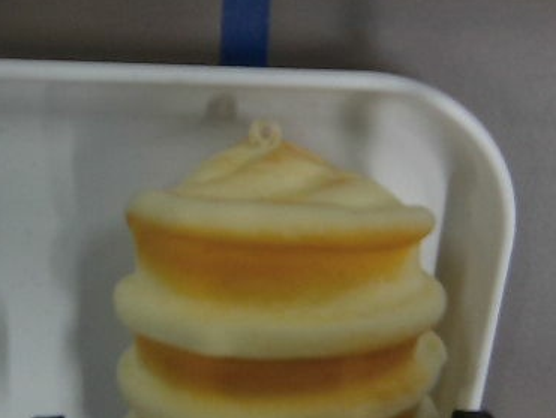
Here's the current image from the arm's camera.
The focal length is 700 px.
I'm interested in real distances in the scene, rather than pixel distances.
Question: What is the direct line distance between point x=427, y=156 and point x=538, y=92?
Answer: About 1.1 inches, straight-line.

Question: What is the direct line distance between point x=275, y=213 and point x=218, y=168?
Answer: About 0.7 inches, straight-line.

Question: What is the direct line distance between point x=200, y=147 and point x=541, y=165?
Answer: About 3.0 inches, straight-line.

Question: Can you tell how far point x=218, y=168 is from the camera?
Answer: Depth: 5.1 inches.

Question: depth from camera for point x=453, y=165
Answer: Its depth is about 6.0 inches.

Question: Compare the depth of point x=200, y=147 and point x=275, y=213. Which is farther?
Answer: That's point x=200, y=147.

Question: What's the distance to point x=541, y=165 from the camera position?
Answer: Close to 6.3 inches.

